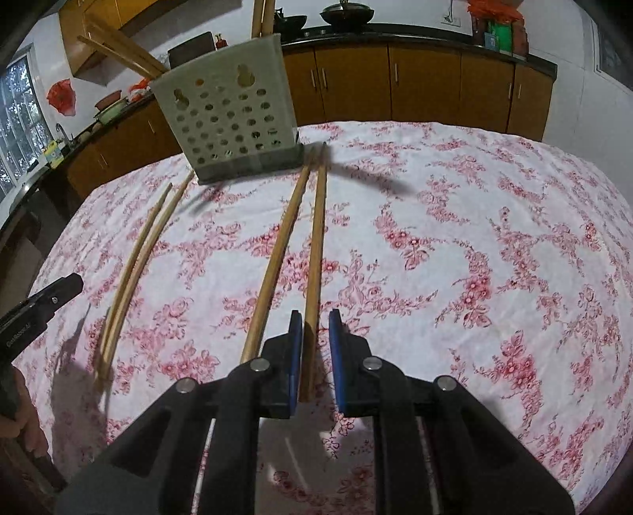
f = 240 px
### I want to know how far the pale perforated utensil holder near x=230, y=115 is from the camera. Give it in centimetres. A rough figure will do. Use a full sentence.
The camera is separated from the pale perforated utensil holder near x=230, y=115 by 20 centimetres.

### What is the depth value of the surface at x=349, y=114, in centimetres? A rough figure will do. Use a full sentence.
The surface at x=349, y=114 has a depth from the camera of 120 centimetres.

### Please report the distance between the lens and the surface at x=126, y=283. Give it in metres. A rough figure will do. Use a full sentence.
Looking through the camera, the surface at x=126, y=283 is about 0.18 metres away.

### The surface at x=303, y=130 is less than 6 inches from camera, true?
no

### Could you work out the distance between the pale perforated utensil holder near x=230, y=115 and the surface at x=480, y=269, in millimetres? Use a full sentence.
The straight-line distance between the pale perforated utensil holder near x=230, y=115 and the surface at x=480, y=269 is 253 millimetres.

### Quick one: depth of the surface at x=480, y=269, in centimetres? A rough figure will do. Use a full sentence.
The range from the camera to the surface at x=480, y=269 is 14 centimetres.

